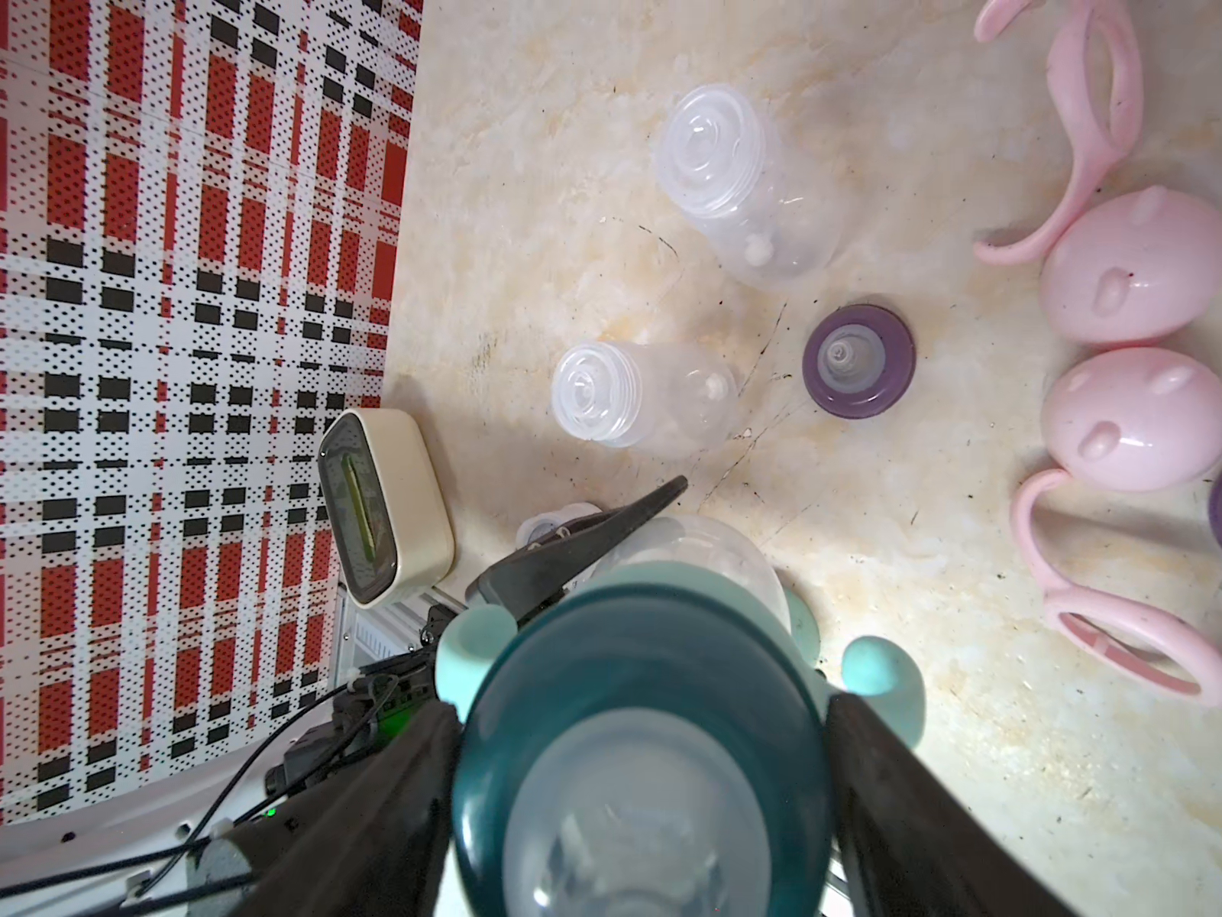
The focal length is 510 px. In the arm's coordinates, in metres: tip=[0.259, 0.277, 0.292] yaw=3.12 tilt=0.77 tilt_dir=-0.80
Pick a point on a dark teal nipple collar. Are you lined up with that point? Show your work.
Dark teal nipple collar: at (644, 675)
Where the gripper would land if it went straight down: (893, 555)
Error right in the image ≈ 0.011 m (measured parallel to the ground, though from here the point appears left of the landing spot)
Error up in the image ≈ 0.017 m (measured parallel to the ground, though from here the point appears below the landing spot)
Image right, in the arm's axes = (cos(yaw), sin(yaw)) = (cos(3.12), sin(3.12)) = (-1.000, 0.022)
Image up, in the arm's axes = (-sin(yaw), cos(yaw)) = (-0.022, -1.000)
Move = error right * image right + error up * image up = 0.011 * (-1.000, 0.022) + 0.017 * (-0.022, -1.000) = (-0.011, -0.017) m
Goal = tip + move = (0.259, 0.277) + (-0.011, -0.017) = (0.248, 0.260) m
Distance to move = sqrt((-0.011)^2 + (-0.017)^2) = 0.02025 m
Lined up (within 0.02 m)? 0.02025 >= 0.02, so no
